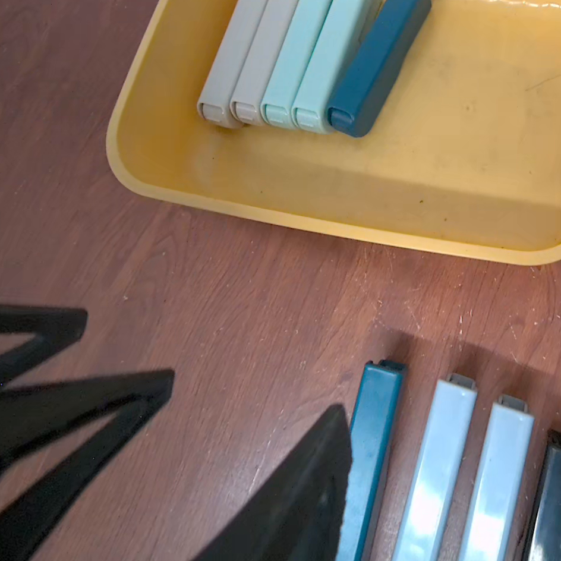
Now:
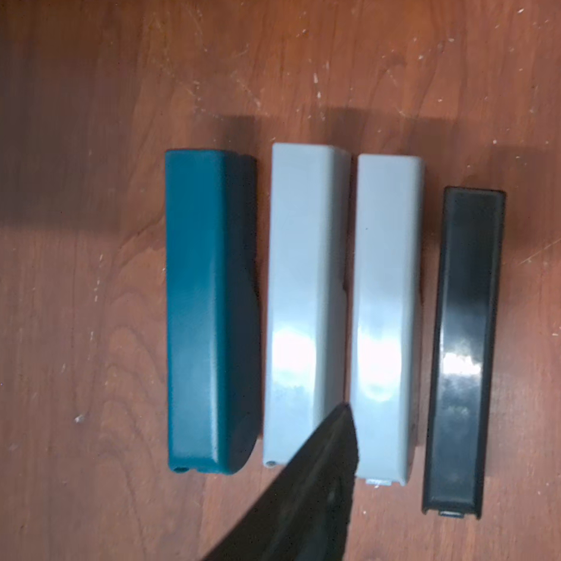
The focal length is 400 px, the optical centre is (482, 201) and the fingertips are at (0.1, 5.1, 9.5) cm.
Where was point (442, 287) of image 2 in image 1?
[536, 514]
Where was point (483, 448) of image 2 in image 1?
out of view
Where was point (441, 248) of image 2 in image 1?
[539, 483]
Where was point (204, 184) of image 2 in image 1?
[384, 391]
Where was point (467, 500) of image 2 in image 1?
out of view
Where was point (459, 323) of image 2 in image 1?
[545, 546]
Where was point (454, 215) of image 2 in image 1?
[552, 467]
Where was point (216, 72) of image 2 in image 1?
[395, 298]
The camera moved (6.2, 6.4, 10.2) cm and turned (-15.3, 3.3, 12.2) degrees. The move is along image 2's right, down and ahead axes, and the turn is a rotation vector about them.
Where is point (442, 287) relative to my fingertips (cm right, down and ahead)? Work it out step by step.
In image 1: (536, 514)
Lens distortion: small
Without the rotation = (536, 514) rotated by (15.3, -3.3, -12.2) degrees = (552, 355)
Shift in x = 552 - 442 = 110 px
Pixels from centre = 552 - 482 = 70 px
Depth = (focal length * move right - pixels from centre * move ahead) / shift = (400 * 6.2 - 70 * 10.2) / 110 = (2480 - 714) / 110 = 1766 / 110 = 16.1 cm
Right of the camera: about -1.6 cm
Down from the camera: about 3.2 cm
From the fingertips = (right, down, depth) - fingertips = (-1.6, 3.2, 16.1) - (0.1, 5.1, 9.5) = (-1.7, -1.9, 6.6) cm
Between the fingers? no
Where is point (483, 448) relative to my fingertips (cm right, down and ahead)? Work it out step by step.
In image 1: out of view, so can't triangulate
Depth by eye: about 17.1 cm
Right of the camera: about 0.0 cm
Down from the camera: about 9.9 cm
From the fingertips = (right, down, depth) - fingertips = (0.0, 9.9, 17.1) - (0.1, 5.1, 9.5) = (-0.1, 4.8, 7.6) cm
Between the fingers? no
